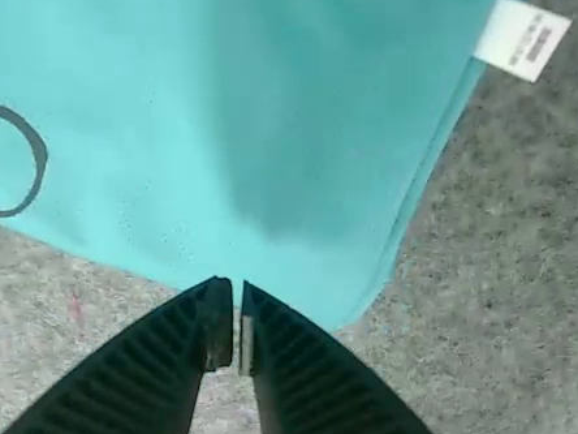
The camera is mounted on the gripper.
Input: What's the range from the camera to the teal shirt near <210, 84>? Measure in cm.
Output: 15.3 cm
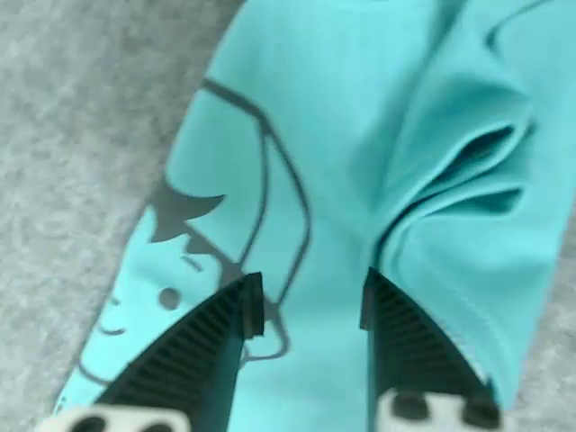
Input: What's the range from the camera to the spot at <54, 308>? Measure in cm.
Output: 18.2 cm
